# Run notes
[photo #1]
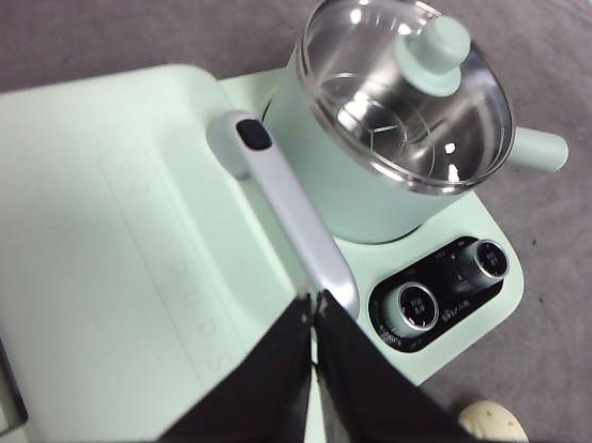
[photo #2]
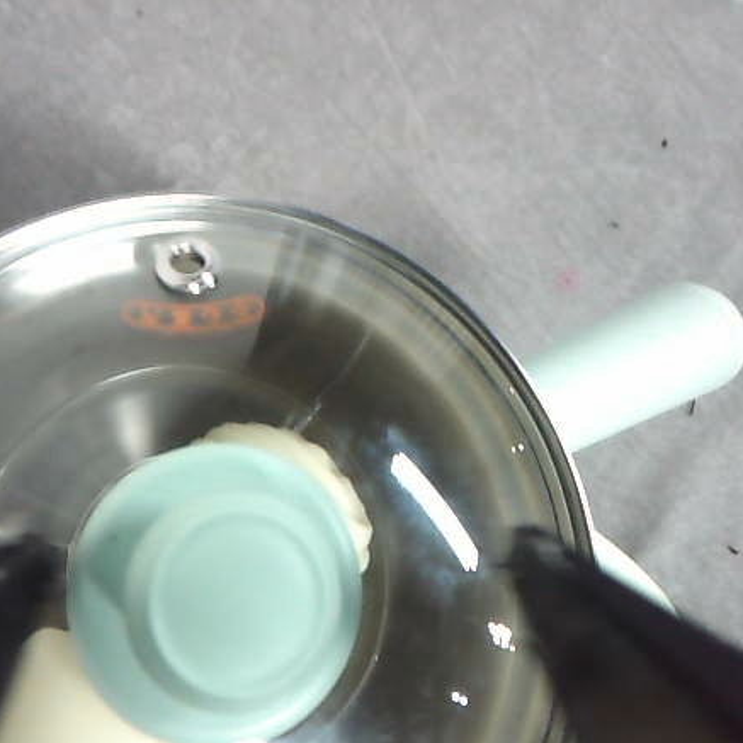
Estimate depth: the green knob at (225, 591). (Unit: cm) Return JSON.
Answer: {"value_cm": 10.5}
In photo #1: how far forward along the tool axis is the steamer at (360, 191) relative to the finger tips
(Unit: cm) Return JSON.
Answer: {"value_cm": 17.1}
